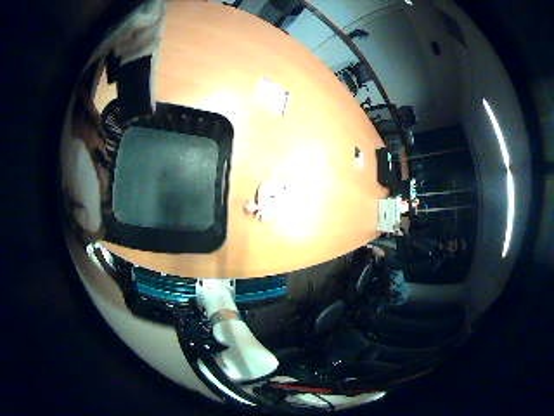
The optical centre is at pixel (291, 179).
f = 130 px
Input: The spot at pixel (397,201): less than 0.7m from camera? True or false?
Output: false
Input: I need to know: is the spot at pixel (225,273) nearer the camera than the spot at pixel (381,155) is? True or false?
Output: true
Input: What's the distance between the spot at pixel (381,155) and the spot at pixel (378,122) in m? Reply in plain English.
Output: Straight-line distance, the spot at pixel (381,155) to the spot at pixel (378,122): 2.14m.
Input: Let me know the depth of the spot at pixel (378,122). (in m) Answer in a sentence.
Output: Seen from the camera, the spot at pixel (378,122) lies at a depth of 2.65m.
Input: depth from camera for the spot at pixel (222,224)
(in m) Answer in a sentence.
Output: The distance from the camera to the spot at pixel (222,224) is 0.26m.
